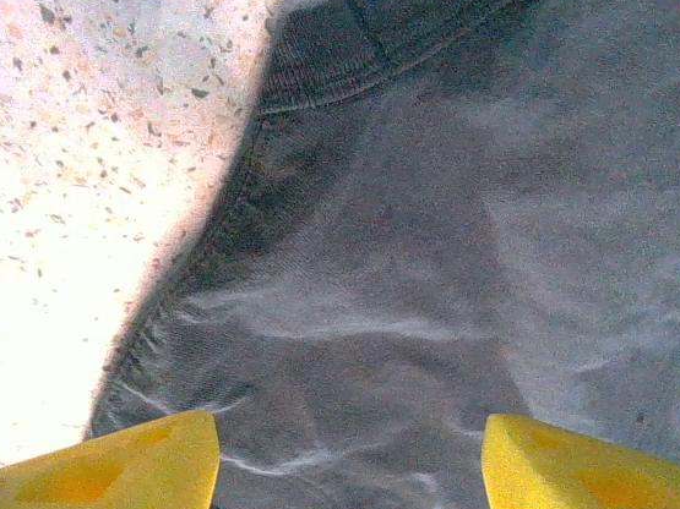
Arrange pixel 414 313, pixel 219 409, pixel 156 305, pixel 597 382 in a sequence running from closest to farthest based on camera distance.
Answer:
pixel 156 305 → pixel 219 409 → pixel 414 313 → pixel 597 382

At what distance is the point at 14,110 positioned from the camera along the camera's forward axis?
113 mm

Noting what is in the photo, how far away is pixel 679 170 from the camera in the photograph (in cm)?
24.6

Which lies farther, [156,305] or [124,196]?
[156,305]

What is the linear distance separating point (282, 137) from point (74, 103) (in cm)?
5.5

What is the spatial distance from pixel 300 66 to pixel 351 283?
83mm

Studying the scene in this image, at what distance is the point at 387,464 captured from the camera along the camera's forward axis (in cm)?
26.7

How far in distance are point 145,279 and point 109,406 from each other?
0.176 ft

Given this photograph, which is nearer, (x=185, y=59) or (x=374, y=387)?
(x=185, y=59)

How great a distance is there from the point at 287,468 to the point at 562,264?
172 mm

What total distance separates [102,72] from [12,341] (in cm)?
8.4

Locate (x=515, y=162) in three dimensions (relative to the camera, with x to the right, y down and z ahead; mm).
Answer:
(71, -37, 192)

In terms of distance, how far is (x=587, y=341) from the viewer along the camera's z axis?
0.286m

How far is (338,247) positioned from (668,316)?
254 mm

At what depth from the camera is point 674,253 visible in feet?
0.943

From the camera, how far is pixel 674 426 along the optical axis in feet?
1.169

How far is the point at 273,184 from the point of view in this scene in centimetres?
15.1

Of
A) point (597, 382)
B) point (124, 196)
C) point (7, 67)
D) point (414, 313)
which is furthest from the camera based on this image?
point (597, 382)

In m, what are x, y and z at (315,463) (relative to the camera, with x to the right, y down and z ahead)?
(-0.012, 0.105, 0.237)

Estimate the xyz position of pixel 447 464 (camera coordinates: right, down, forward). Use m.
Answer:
(0.067, 0.130, 0.291)

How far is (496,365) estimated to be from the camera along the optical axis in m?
0.263

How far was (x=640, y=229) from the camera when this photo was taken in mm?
258

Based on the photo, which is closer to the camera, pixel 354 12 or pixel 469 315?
pixel 354 12
